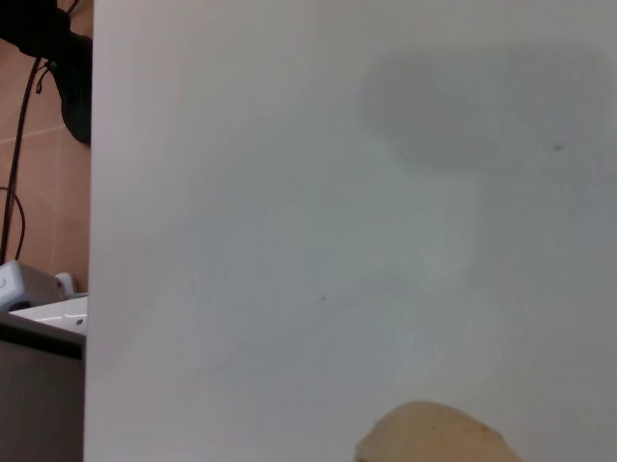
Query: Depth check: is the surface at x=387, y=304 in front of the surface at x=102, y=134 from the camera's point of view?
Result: yep
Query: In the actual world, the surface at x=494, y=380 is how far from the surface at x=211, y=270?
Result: A straight line from the surface at x=494, y=380 to the surface at x=211, y=270 would be 131 mm long.
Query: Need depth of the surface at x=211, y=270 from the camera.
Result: In this image, the depth of the surface at x=211, y=270 is roughly 270 mm.
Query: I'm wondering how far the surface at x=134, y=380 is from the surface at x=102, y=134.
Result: The distance separating the surface at x=102, y=134 and the surface at x=134, y=380 is roughly 128 mm.
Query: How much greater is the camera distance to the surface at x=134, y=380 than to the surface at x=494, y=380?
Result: Relative to the surface at x=494, y=380, the surface at x=134, y=380 is further back by 43 mm.
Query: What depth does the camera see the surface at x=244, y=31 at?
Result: The estimated depth of the surface at x=244, y=31 from the camera is 296 mm.
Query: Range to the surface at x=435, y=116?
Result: The depth of the surface at x=435, y=116 is 257 mm.
